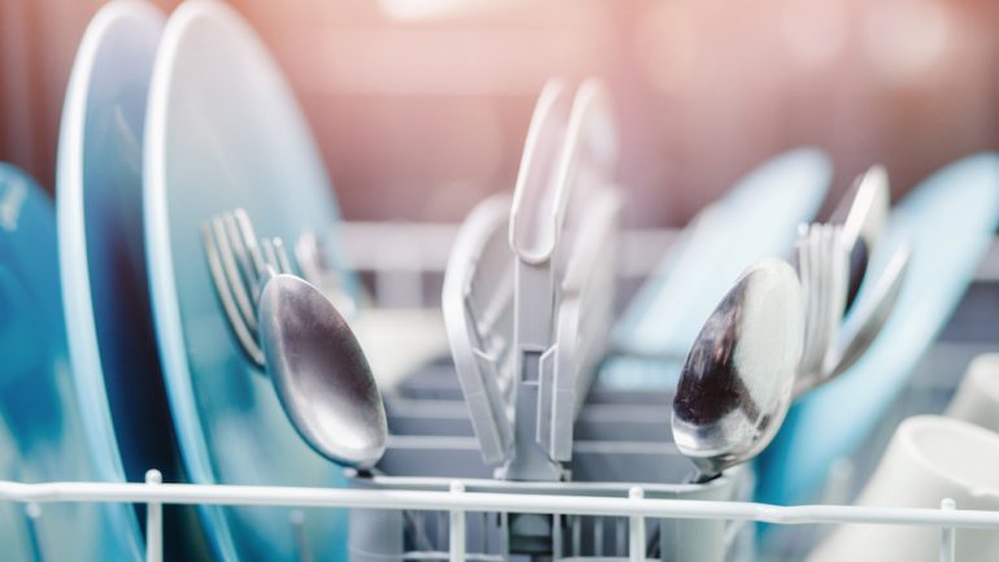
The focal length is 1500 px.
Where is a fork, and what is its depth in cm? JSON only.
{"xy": [241, 273], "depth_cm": 48.2}
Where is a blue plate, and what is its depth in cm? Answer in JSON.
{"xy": [715, 265], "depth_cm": 71.8}
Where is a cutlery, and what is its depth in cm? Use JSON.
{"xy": [740, 371], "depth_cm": 40.5}
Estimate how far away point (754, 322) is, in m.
0.403
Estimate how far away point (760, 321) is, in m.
0.404
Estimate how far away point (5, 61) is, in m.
0.901
